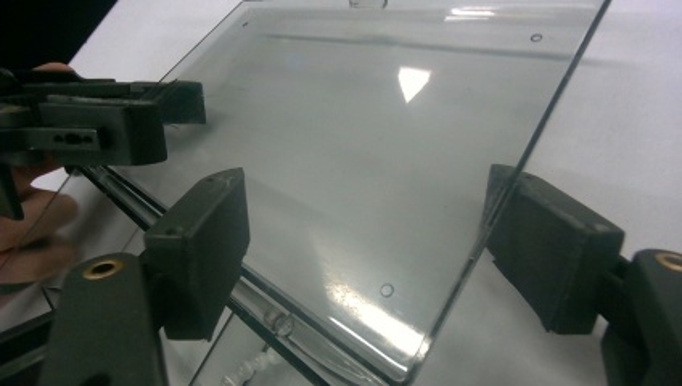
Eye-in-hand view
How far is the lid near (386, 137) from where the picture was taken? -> 14.4 cm
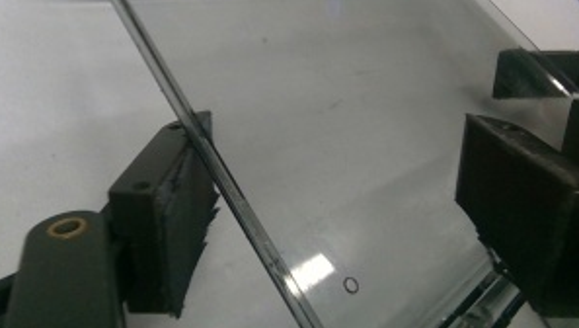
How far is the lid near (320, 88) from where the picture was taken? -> 15.6 cm
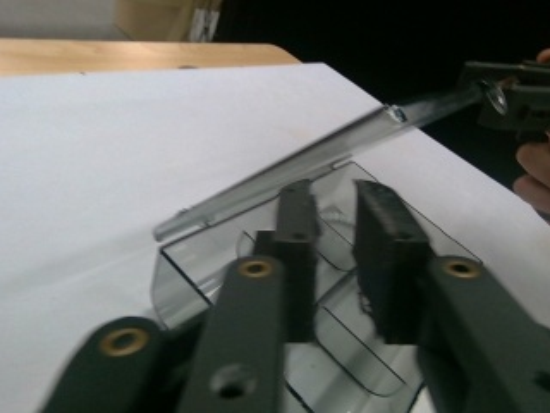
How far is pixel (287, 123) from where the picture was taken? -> 40.2 cm
